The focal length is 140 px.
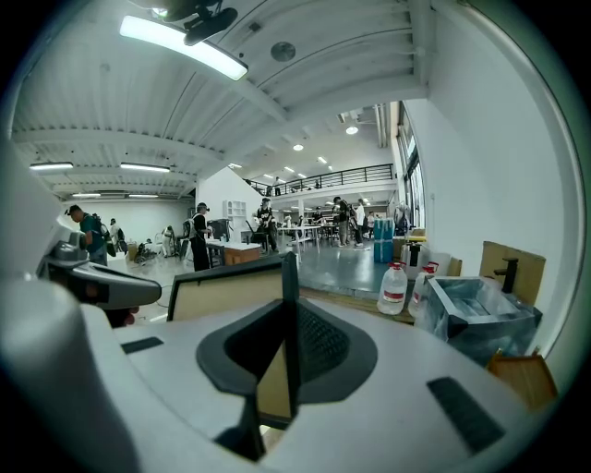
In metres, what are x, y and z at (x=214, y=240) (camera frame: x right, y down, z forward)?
(-2.021, 0.250, 3.269)

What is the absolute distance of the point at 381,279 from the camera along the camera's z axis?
1.76 meters

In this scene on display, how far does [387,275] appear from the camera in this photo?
3.937 feet

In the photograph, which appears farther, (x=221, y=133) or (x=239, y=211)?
(x=239, y=211)

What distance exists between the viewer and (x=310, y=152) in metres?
6.51

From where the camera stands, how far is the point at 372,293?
1.45m

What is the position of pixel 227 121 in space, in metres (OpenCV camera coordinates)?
(-1.076, -1.772, 1.787)

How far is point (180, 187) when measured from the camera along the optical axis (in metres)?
4.46

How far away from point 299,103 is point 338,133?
5.31 meters

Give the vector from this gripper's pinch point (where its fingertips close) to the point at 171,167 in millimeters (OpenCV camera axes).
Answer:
(-2661, -1427, 2182)

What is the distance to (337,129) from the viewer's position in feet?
17.55

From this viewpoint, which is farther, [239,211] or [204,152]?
[239,211]

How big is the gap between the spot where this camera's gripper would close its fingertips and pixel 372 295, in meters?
1.79

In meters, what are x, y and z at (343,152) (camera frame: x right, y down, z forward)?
(2.381, -3.796, 6.070)

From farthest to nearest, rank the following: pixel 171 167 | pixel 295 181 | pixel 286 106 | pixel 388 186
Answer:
pixel 295 181
pixel 388 186
pixel 171 167
pixel 286 106

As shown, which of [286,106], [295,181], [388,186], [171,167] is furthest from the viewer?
[295,181]

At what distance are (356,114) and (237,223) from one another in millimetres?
6366

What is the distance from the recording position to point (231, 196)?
5113 millimetres

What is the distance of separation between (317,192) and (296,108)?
5474mm

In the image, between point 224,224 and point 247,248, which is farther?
point 224,224

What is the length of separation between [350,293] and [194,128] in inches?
137.88

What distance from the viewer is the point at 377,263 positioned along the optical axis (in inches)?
96.20

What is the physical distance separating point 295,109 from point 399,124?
181.09 inches

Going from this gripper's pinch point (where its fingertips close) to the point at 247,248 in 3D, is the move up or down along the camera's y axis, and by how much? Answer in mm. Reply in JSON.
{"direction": "down", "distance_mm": 251}

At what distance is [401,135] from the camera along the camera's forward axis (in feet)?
12.46

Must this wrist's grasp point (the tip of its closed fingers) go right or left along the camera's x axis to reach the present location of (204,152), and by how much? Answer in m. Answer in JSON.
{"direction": "left", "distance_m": 1.909}

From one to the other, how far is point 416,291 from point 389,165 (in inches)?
247.45
